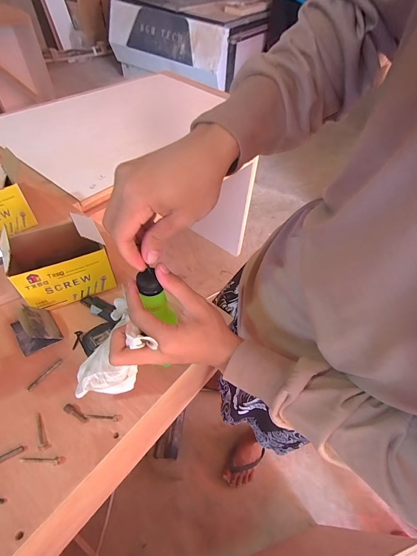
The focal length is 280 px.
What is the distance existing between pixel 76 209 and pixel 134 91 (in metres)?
0.808

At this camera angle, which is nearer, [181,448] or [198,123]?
[198,123]

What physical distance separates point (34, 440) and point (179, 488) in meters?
0.819

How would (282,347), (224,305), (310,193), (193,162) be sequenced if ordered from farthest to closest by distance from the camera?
(310,193), (224,305), (282,347), (193,162)

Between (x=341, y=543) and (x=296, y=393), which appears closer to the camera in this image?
(x=296, y=393)

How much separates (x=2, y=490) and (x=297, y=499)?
101.3cm

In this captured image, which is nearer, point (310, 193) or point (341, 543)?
point (341, 543)

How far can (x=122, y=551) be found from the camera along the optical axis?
2.742 ft

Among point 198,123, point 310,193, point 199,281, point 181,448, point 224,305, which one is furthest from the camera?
point 310,193

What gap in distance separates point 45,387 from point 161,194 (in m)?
0.361

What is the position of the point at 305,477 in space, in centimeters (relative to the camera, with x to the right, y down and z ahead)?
(38.2, 78.0, 99.7)

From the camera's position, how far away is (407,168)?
19.8 centimetres

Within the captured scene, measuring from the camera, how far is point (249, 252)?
1.866m

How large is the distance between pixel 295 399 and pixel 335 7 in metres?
0.385

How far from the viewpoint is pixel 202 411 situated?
109.8cm

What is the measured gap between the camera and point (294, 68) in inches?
10.82

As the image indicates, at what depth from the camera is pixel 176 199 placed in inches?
10.12

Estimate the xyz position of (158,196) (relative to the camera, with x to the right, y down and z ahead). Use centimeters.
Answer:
(-4.2, -6.8, 25.1)

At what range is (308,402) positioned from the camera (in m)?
0.279

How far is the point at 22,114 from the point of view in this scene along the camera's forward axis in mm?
1045

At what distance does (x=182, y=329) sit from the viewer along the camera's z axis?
300 mm

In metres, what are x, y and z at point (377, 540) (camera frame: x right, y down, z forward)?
(0.379, 0.589, 0.551)

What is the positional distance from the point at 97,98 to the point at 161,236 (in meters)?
1.176
